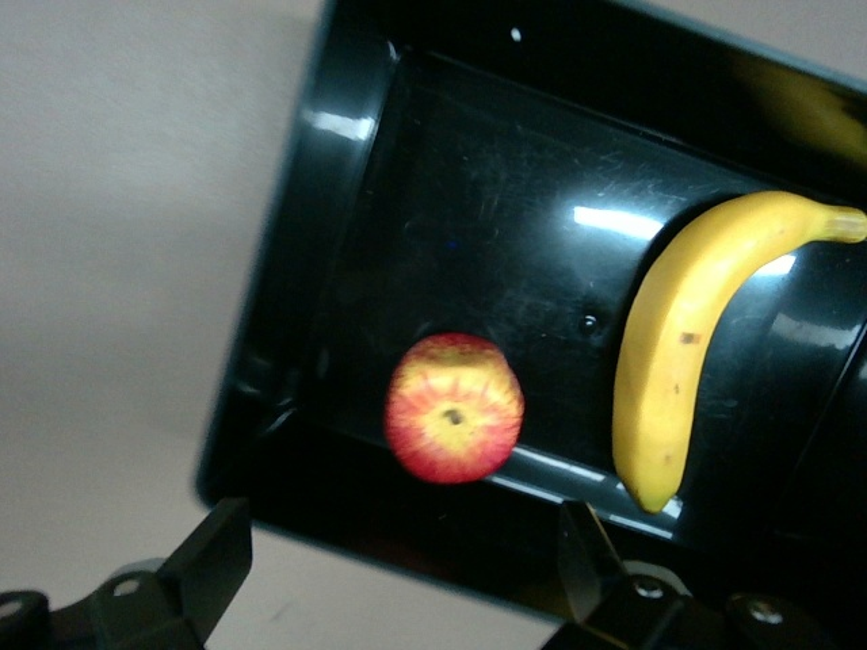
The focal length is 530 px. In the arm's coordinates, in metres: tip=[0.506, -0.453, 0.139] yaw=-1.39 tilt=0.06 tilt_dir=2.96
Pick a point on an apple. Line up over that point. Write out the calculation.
Apple: pixel (453, 409)
Going straight down, the gripper lands at: (420, 437)
Offset right in the image: about 0.016 m
Offset up in the image: about 0.013 m
Image right, in the arm's axes = (cos(yaw), sin(yaw)) = (cos(-1.39), sin(-1.39)) = (0.180, -0.984)
Image up, in the arm's axes = (-sin(yaw), cos(yaw)) = (0.984, 0.180)
Move = offset right * image right + offset up * image up = 0.016 * (0.180, -0.984) + 0.013 * (0.984, 0.180) = (0.016, -0.013) m
Target = tip + move = (0.506, -0.453) + (0.016, -0.013) = (0.522, -0.466) m
Length of the move = sqrt(0.016^2 + (-0.013)^2) = 0.021 m
Lined up before moving (within 0.02 m)? 0.021 >= 0.02, so no
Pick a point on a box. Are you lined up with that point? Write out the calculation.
Box: pixel (447, 203)
Going straight down, the gripper lands at: (420, 437)
Offset right in the image: about 0.013 m
Offset up in the image: about 0.112 m
Image right, in the arm's axes = (cos(yaw), sin(yaw)) = (cos(-1.39), sin(-1.39)) = (0.180, -0.984)
Image up, in the arm's axes = (-sin(yaw), cos(yaw)) = (0.984, 0.180)
Move = offset right * image right + offset up * image up = 0.013 * (0.180, -0.984) + 0.112 * (0.984, 0.180) = (0.113, 0.007) m
Target = tip + move = (0.506, -0.453) + (0.113, 0.007) = (0.619, -0.446) m
Length of the move = sqrt(0.113^2 + 0.007^2) = 0.113 m
Lined up (within 0.02 m)? 0.113 >= 0.02, so no
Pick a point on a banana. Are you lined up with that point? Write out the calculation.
Banana: pixel (676, 352)
Going straight down, the gripper lands at: (420, 437)
Offset right in the image: about 0.128 m
Offset up in the image: about 0.034 m
Image right, in the arm's axes = (cos(yaw), sin(yaw)) = (cos(-1.39), sin(-1.39)) = (0.180, -0.984)
Image up, in the arm's axes = (-sin(yaw), cos(yaw)) = (0.984, 0.180)
Move = offset right * image right + offset up * image up = 0.128 * (0.180, -0.984) + 0.034 * (0.984, 0.180) = (0.056, -0.120) m
Target = tip + move = (0.506, -0.453) + (0.056, -0.120) = (0.562, -0.573) m
Length of the move = sqrt(0.056^2 + (-0.120)^2) = 0.132 m
Lined up (within 0.02 m)? 0.132 >= 0.02, so no
